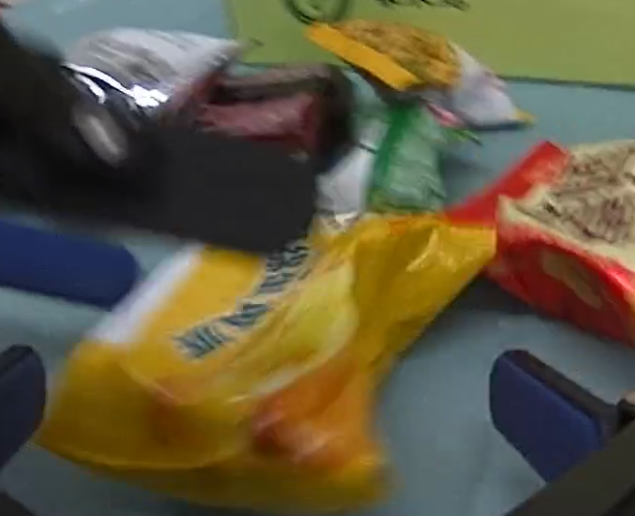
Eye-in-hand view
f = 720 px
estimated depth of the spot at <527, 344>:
20.1 cm.
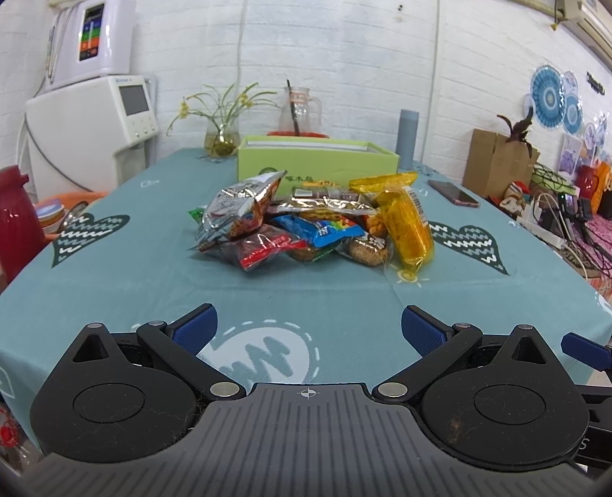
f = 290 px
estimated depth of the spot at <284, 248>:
28.7 cm.
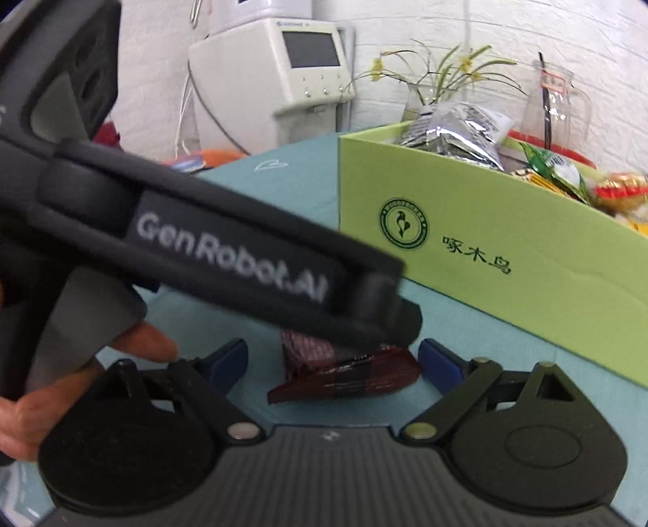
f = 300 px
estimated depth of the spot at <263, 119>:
61.8 cm.
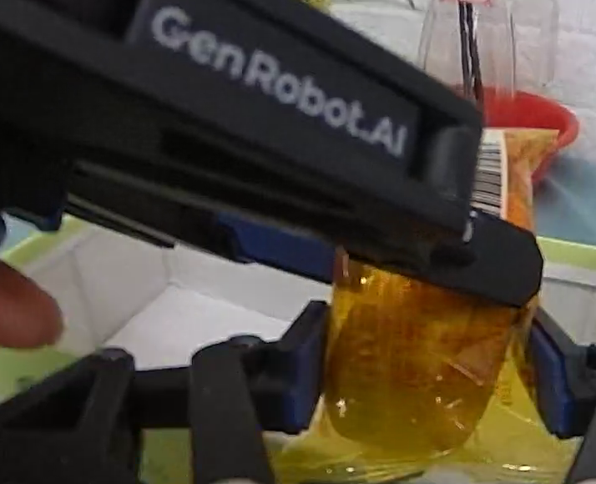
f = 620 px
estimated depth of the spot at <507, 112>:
53.4 cm.
